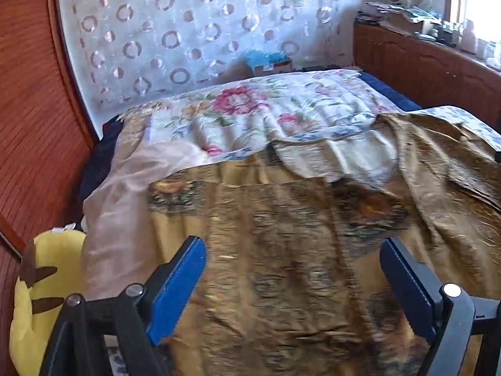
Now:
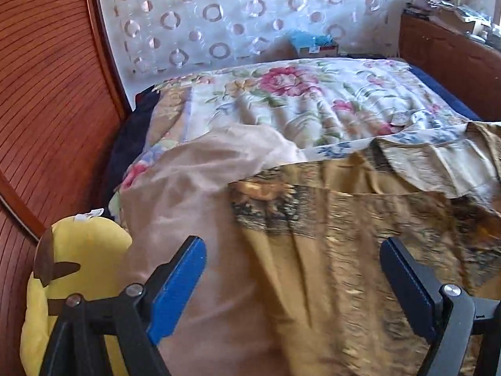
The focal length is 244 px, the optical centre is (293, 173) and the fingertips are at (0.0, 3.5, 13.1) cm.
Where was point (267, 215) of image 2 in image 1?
[169, 203]
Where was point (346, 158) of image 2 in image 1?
[244, 159]
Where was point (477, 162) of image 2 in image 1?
[377, 149]
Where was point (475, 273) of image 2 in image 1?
[352, 245]
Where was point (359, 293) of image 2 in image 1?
[232, 258]
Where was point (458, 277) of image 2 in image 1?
[329, 247]
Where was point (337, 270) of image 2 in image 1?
[214, 239]
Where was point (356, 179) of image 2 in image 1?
[247, 174]
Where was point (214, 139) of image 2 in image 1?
[143, 154]
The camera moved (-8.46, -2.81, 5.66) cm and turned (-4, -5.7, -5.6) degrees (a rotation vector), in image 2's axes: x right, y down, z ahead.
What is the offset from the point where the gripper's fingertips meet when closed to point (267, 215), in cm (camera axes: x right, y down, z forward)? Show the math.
In image 1: (169, 203)
Lens distortion: too large to triangulate
Depth ≈ 17.5 cm
Right of the camera = (x - centre x) * depth / focal length = (267 - 293) * 17.5 / 244 = -1.9 cm
Down from the camera = (y - centre y) * depth / focal length = (215 - 173) * 17.5 / 244 = 3.0 cm
From the fingertips = (right, down, depth) - fingertips = (-1.9, 3.0, 17.5) - (0.0, 3.5, 13.1) = (-1.9, -0.5, 4.4) cm
Would closing now pinch that exact spot? no
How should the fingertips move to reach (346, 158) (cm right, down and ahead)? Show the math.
In image 1: (244, 159)
Lens distortion: small
Without the rotation = (244, 159) rotated by (4, 5.7, 5.6) degrees = (271, 139)
Shift in x = 271 - 346 = -75 px
Pixels from centre = 271 - 293 = -22 px
Depth = (focal length * move right - pixels from centre * move ahead) / shift = (244 * (-8.46) - (-22) * 5.66) / (-75) = (-2064.24 - (-124.52)) / (-75) = -1939.72 / (-75) = 25.9 cm
Right of the camera = (x - centre x) * depth / focal length = (346 - 293) * 25.9 / 244 = 5.6 cm
Down from the camera = (y - centre y) * depth / focal length = (158 - 173) * 25.9 / 244 = -1.6 cm
From the fingertips = (right, down, depth) - fingertips = (5.6, -1.6, 25.9) - (0.0, 3.5, 13.1) = (5.6, -5.1, 12.8) cm
Would closing now pinch that exact spot? no
